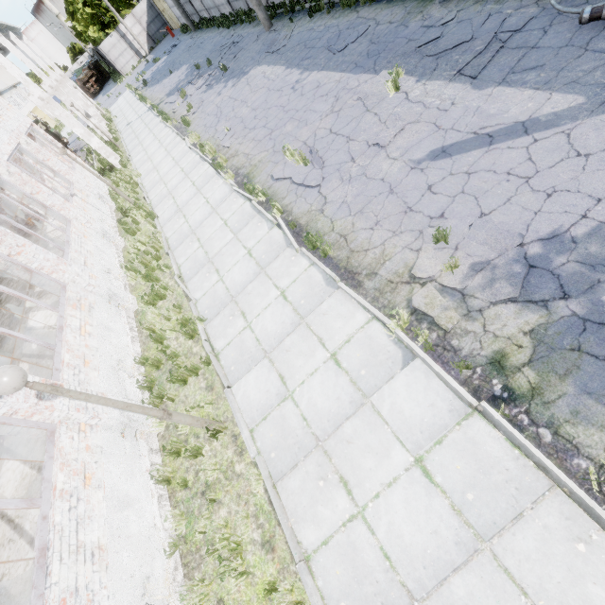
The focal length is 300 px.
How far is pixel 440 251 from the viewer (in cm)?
514

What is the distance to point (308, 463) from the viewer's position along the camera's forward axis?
4.59 meters

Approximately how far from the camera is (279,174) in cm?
882

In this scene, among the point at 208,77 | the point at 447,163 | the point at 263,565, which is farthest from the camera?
the point at 208,77

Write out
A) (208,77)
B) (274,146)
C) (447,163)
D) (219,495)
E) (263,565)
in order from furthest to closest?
(208,77) > (274,146) > (447,163) > (219,495) > (263,565)

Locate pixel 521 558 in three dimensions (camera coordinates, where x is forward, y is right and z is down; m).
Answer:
(3.08, 2.23, 2.60)

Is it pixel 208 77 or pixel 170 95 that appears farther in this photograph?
pixel 170 95

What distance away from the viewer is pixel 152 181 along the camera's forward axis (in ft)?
47.5

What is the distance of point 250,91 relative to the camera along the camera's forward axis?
13625 millimetres

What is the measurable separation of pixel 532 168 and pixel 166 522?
8349 mm

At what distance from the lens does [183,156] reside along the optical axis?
45.8 feet

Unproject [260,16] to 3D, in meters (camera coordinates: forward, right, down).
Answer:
(16.14, -2.24, -15.26)

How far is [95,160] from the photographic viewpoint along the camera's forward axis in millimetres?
24031

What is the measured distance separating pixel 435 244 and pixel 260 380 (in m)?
4.00

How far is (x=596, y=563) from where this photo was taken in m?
2.83

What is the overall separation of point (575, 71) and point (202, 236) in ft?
30.5

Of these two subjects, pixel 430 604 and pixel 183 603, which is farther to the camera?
pixel 183 603

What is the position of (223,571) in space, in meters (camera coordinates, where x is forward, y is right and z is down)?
(4.07, -1.06, 3.62)

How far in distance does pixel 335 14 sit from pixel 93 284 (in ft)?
47.2

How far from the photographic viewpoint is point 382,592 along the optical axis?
349cm

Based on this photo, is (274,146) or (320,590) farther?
(274,146)

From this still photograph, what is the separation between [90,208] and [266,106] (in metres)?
8.62

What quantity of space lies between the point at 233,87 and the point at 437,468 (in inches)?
700
